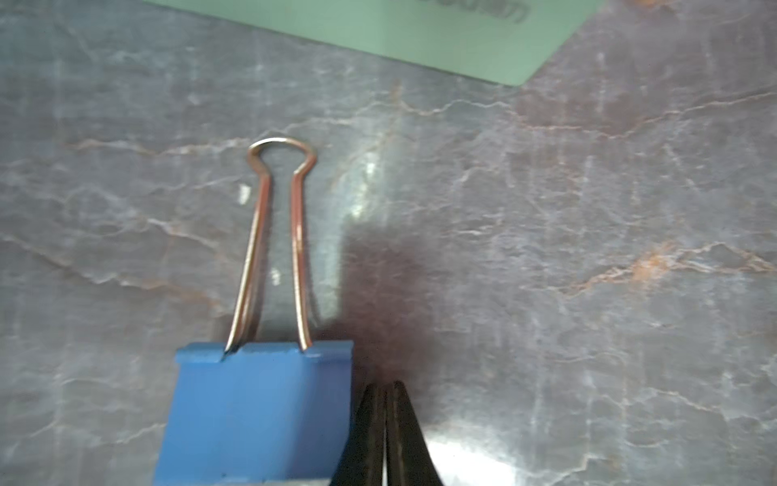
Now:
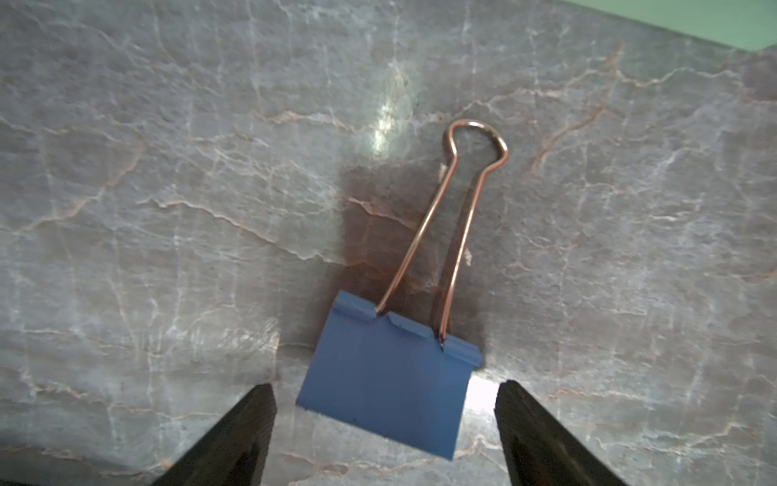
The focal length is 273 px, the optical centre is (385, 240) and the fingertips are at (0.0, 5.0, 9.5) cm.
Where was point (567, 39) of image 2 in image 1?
[352, 76]
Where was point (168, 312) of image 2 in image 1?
out of view
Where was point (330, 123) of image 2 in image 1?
[131, 149]
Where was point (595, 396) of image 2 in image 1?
[432, 429]
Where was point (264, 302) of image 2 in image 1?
[52, 332]
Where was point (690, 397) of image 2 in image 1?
[536, 426]
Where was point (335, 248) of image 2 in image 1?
[134, 270]
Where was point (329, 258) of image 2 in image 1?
[127, 281]
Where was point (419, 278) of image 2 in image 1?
[225, 300]
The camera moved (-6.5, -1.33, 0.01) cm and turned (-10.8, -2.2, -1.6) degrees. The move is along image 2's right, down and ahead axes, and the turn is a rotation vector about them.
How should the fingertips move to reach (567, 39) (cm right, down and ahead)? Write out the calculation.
Same point in image 1: (352, 76)
Lens distortion: small
Corrected for the turn = (352, 76) rotated by (10.8, 2.2, 1.6) degrees = (365, -4)
Disparity in x = 365 - 567 = -202 px
Pixels from centre = 365 - 385 = -20 px
Depth = (focal length * move right - pixels from centre * move ahead) / disparity = (273 * (-6.5) - (-20) * 0.01) / (-202) = (-1774.5 - (-0.2)) / (-202) = -1774.3 / (-202) = 8.8 cm
Right of the camera: about 5.9 cm
Down from the camera: about -6.1 cm
From the fingertips = (right, down, depth) - fingertips = (5.9, -6.1, 8.8) - (0.0, 5.0, 9.5) = (5.9, -11.1, -0.7) cm
If I closed now, would that point be between the fingertips? no
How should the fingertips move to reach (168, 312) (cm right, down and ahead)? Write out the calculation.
Same point in image 1: out of view, so can't triangulate
Estimated depth: about 9.8 cm
Right of the camera: about -7.9 cm
Down from the camera: about 2.4 cm
From the fingertips = (right, down, depth) - fingertips = (-7.9, 2.4, 9.8) - (0.0, 5.0, 9.5) = (-7.9, -2.6, 0.3) cm
If I closed now, would that point be between the fingertips? no
